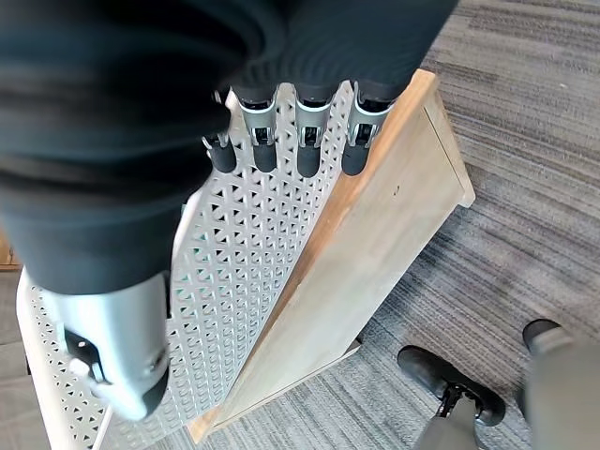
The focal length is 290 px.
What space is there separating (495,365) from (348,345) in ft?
0.833

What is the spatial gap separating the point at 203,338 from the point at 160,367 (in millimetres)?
165

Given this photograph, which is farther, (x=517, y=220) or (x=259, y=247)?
(x=517, y=220)

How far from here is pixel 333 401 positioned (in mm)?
679

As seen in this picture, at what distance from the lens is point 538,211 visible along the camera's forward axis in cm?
49.9

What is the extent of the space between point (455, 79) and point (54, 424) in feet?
2.508

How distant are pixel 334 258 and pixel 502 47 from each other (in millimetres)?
564

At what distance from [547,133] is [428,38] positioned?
23.55 inches

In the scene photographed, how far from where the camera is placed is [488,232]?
0.536 meters

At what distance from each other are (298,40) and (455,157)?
0.378m

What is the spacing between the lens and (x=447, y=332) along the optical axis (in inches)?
22.15

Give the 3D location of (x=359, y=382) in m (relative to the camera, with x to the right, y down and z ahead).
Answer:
(0.159, 0.317, 0.650)

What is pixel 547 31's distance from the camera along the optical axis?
1.659ft

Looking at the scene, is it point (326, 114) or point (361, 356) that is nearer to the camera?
point (326, 114)

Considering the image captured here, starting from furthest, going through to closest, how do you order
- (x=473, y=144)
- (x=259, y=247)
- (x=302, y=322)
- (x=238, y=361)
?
1. (x=473, y=144)
2. (x=302, y=322)
3. (x=238, y=361)
4. (x=259, y=247)

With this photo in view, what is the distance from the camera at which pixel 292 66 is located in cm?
7.3

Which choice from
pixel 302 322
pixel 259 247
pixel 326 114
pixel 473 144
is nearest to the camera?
pixel 326 114

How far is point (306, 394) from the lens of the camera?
2.354ft

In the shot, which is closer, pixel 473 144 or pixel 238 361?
pixel 238 361

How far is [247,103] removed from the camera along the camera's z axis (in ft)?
0.403

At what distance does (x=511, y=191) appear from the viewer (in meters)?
0.520

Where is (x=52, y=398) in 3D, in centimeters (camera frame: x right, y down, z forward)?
(-17.9, 12.2, 22.2)

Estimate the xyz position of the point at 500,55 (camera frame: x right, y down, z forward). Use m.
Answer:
(0.392, -0.336, 0.542)
